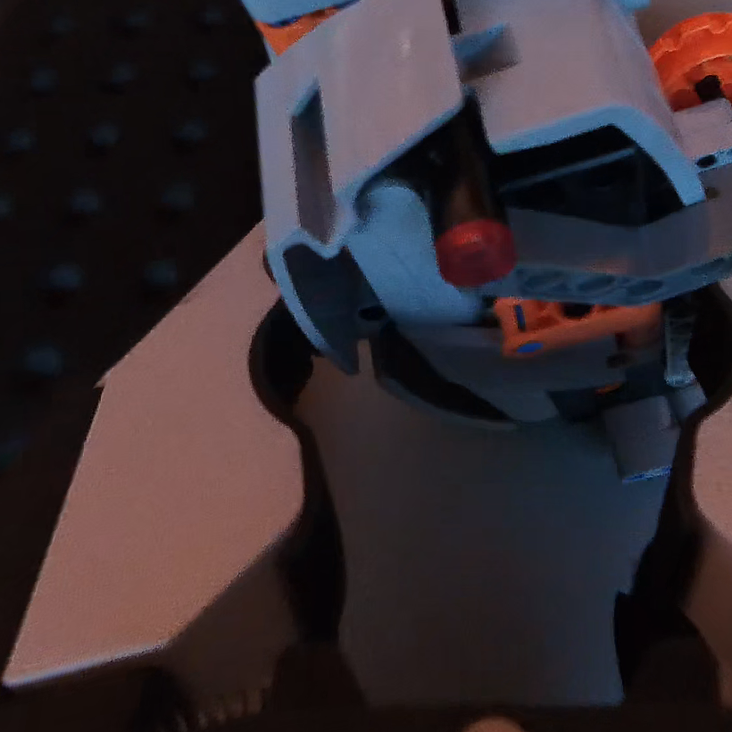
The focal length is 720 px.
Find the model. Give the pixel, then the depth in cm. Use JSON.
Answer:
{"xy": [466, 113], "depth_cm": 7.2}

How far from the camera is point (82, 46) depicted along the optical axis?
223 millimetres

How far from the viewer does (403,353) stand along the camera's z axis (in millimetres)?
114

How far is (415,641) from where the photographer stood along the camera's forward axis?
0.544 feet

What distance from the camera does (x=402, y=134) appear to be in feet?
0.227

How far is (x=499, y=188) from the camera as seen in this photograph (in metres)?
0.076

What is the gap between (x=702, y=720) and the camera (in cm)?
5.3

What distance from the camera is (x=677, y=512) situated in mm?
72

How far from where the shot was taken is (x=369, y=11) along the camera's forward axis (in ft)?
0.250
